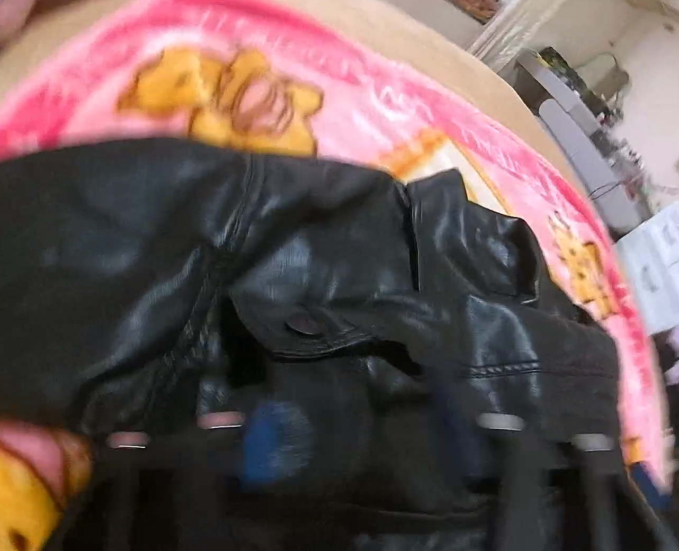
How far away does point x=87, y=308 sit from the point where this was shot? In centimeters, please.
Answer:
Roughly 10.6 cm.
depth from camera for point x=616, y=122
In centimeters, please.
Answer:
Close to 149.0 cm.
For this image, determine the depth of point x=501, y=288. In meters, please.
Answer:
I'd say 0.259 m.
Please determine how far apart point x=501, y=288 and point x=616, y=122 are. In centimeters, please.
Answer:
Around 245.4 cm, point to point.
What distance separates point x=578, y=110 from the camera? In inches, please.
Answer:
Point x=578, y=110 sits about 59.2 in away.
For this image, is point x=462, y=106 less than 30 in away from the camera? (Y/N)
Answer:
Y.
